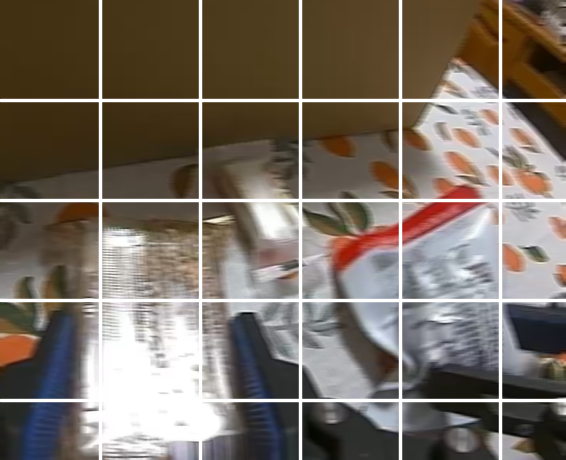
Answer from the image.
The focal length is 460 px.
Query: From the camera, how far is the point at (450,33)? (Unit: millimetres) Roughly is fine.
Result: 225 millimeters
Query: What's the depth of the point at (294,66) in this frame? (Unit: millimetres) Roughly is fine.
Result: 185 millimeters
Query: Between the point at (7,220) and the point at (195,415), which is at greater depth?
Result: the point at (7,220)
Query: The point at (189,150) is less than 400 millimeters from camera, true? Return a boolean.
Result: true
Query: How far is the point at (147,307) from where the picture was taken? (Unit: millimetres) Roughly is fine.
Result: 112 millimeters
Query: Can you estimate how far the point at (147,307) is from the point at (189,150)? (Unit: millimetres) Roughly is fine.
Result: 99 millimeters
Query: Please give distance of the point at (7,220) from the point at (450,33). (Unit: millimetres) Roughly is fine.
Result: 237 millimeters
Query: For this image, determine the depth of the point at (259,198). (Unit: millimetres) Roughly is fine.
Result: 174 millimeters
